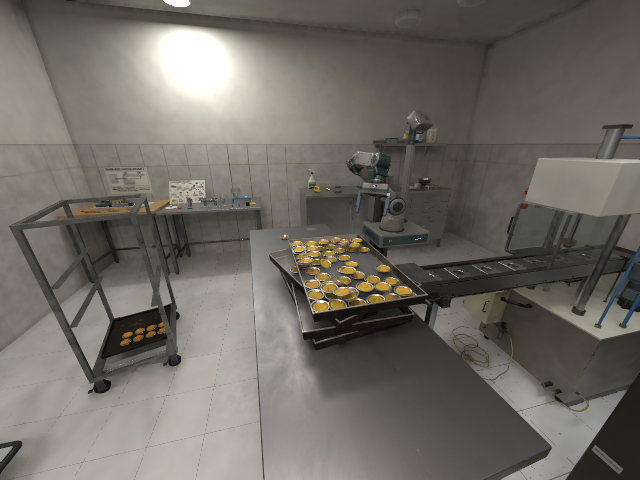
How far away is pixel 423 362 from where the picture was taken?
0.738 m

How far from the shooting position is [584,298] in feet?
4.509

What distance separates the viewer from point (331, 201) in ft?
9.974

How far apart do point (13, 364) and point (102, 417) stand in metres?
1.028

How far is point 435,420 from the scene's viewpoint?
1.911 feet

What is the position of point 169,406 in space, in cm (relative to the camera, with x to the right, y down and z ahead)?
(-92.3, 102.1, 145.5)

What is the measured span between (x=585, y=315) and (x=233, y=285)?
287.4 cm

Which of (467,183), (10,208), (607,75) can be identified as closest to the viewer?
(10,208)

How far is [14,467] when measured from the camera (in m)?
1.180

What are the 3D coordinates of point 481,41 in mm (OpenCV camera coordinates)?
(2207, -2713, 3242)

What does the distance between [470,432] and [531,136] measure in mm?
3675

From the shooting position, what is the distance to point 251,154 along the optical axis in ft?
10.386

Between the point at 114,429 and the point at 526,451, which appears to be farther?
the point at 114,429

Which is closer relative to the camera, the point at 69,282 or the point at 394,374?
the point at 394,374

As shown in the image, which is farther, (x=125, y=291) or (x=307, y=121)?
(x=307, y=121)

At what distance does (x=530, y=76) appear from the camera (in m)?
2.865

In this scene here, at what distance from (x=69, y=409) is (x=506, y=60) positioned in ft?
18.013

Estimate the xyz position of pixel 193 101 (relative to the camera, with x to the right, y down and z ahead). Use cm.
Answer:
(-150.7, -164.9, 282.5)

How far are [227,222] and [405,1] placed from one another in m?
3.210

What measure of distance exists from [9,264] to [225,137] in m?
2.297

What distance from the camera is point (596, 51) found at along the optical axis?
2295 millimetres

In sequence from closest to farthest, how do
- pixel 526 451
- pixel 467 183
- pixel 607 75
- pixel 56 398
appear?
pixel 526 451
pixel 56 398
pixel 607 75
pixel 467 183

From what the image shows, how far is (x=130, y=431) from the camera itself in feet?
4.358
